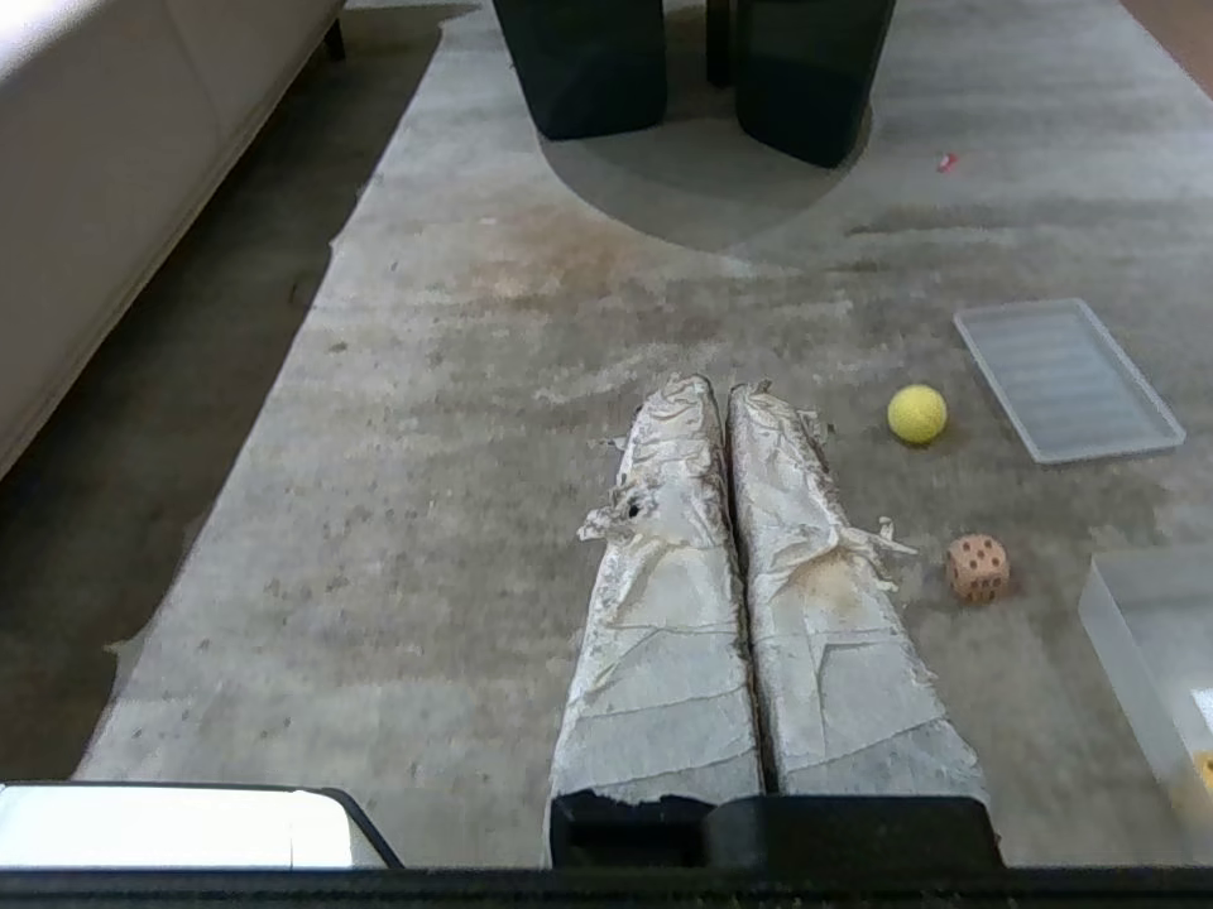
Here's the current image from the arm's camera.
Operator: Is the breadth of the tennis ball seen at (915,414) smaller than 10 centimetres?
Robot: Yep.
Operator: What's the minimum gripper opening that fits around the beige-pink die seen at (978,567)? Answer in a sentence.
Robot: The width across the beige-pink die seen at (978,567) works out to 6.1 centimetres.
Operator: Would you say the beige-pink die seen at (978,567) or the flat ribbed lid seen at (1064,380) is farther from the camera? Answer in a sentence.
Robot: Seen from the camera, of the beige-pink die seen at (978,567) and the flat ribbed lid seen at (1064,380) the further one is the flat ribbed lid.
